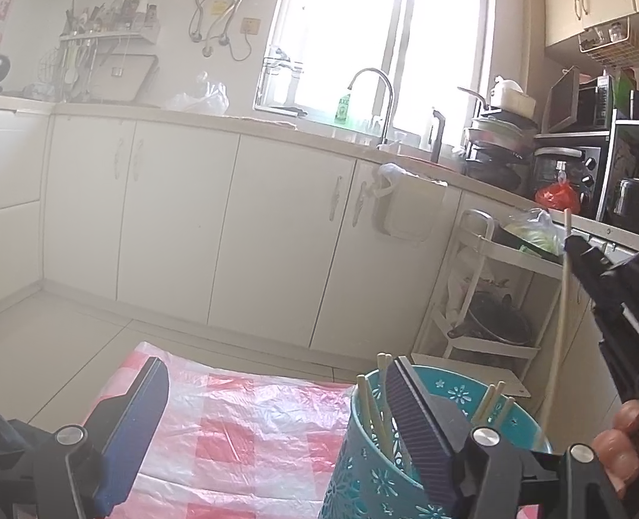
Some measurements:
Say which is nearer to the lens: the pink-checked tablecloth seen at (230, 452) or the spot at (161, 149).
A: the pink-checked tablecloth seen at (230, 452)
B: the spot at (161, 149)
A
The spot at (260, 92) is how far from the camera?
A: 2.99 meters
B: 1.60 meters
B
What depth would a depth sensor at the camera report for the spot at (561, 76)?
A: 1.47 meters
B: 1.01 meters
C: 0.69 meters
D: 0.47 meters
A
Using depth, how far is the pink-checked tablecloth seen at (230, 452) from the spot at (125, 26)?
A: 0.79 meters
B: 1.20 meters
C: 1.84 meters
C
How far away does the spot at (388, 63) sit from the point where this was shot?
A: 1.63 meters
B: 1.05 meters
A
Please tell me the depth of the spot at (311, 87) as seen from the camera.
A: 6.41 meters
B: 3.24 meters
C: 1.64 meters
C
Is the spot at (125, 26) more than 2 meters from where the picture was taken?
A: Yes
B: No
B
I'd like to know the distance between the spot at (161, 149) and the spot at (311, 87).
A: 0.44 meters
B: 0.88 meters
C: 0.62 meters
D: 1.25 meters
B
